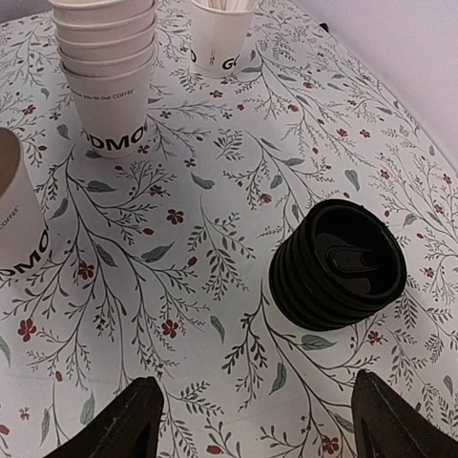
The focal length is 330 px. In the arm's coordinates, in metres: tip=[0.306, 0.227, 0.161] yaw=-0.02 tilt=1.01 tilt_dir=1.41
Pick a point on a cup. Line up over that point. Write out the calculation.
Cup: at (218, 31)
Going straight down, the gripper lands at: (209, 401)
Gap right in the image ≈ -0.022 m (measured parallel to the ground, though from here the point appears right of the landing spot)
Gap up in the image ≈ 0.386 m
Image right, in the arm's axes = (cos(yaw), sin(yaw)) = (cos(-0.02), sin(-0.02)) = (1.000, -0.020)
Image up, in the arm's axes = (-sin(yaw), cos(yaw)) = (0.020, 1.000)
Move = gap right · image right + gap up · image up = -0.022 · (1.000, -0.020) + 0.386 · (0.020, 1.000) = (-0.014, 0.386) m
Target = tip + move = (0.306, 0.227) + (-0.014, 0.386) = (0.292, 0.613) m
Distance to move = √((-0.014)² + 0.386²) = 0.386 m
Lined up to begin with (within 0.02 m)? 0.386 ≥ 0.02, so no
